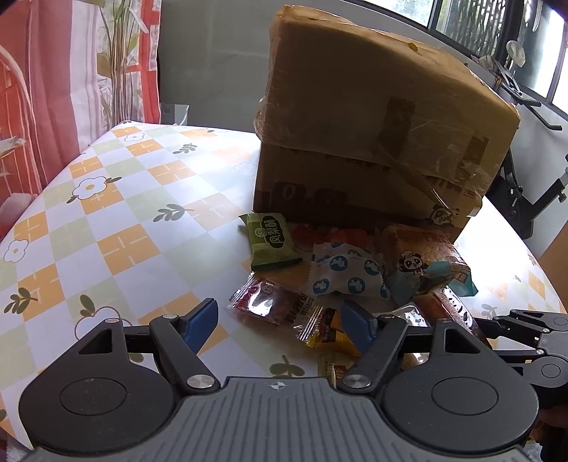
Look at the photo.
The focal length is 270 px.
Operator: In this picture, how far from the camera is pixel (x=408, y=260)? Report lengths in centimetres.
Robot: 23.7 cm
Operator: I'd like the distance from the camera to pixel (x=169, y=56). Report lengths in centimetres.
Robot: 106.4 cm
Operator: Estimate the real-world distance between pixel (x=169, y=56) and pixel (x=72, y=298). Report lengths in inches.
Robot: 55.2 in
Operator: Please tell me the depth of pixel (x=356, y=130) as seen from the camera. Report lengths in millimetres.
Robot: 223 mm
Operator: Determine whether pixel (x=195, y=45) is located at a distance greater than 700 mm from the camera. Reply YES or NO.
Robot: YES
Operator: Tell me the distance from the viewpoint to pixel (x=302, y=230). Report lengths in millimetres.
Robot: 297 mm
